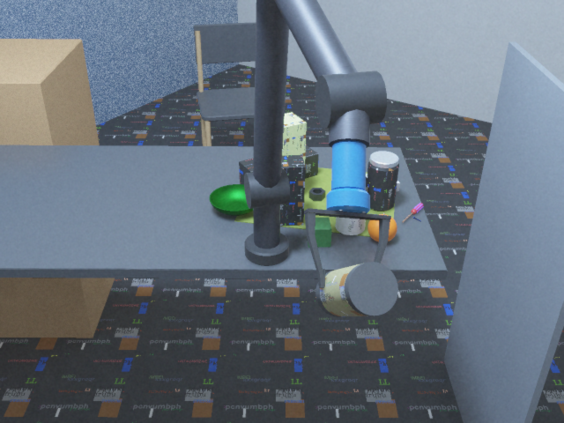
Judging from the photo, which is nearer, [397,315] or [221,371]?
[221,371]

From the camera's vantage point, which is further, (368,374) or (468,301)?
(368,374)

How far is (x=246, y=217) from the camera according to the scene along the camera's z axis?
1568 mm

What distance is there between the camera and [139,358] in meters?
2.432

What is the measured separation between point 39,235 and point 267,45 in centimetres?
77.7

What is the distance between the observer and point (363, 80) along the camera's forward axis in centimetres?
88.8

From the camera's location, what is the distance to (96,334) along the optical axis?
2545 mm

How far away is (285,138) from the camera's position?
1.540m

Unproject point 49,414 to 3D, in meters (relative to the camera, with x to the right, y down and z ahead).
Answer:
(-0.832, 0.728, 2.193)

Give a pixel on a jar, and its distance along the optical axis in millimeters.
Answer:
(382,180), 1542 millimeters

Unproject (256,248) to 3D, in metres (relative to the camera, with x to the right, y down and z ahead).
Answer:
(-0.059, 0.085, 1.392)

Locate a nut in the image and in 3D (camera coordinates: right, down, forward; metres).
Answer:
(316, 194), at (0.093, -0.046, 1.630)

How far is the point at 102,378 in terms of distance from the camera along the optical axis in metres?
2.340

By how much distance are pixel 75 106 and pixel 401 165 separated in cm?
124.7

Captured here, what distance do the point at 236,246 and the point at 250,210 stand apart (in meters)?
0.123

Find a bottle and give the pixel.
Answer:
[358, 291]

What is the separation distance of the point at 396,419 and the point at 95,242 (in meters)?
1.303

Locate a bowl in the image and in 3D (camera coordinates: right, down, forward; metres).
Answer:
(230, 200), at (-0.137, -0.029, 1.630)

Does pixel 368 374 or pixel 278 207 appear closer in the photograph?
pixel 278 207

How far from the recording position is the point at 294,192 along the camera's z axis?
4.873 ft

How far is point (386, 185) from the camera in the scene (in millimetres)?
1550
